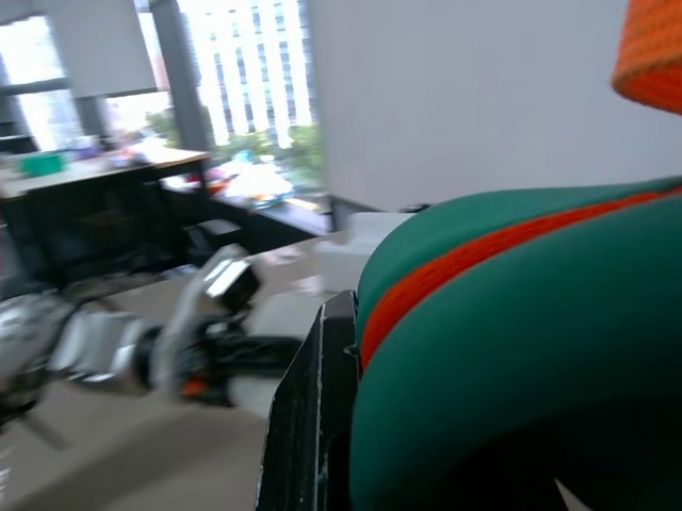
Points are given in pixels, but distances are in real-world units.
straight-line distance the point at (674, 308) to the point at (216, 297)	293 millimeters.
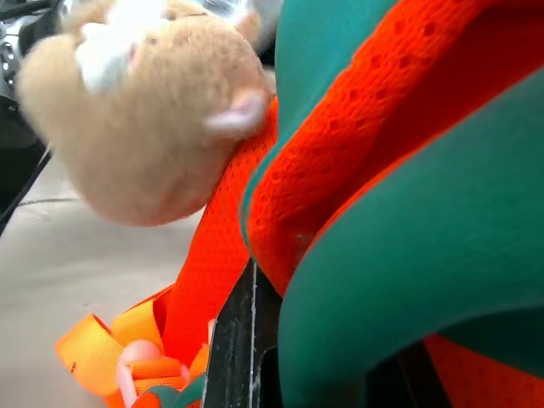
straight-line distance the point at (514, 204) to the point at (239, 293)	49 millimeters.
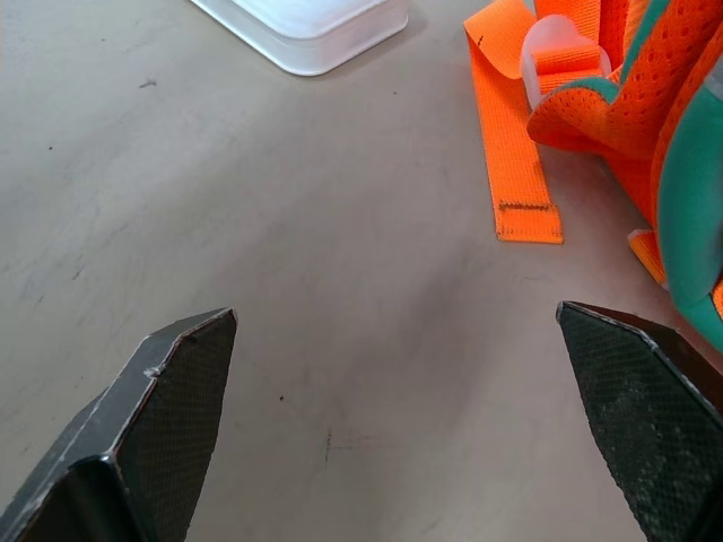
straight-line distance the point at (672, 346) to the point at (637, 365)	6 millimeters.
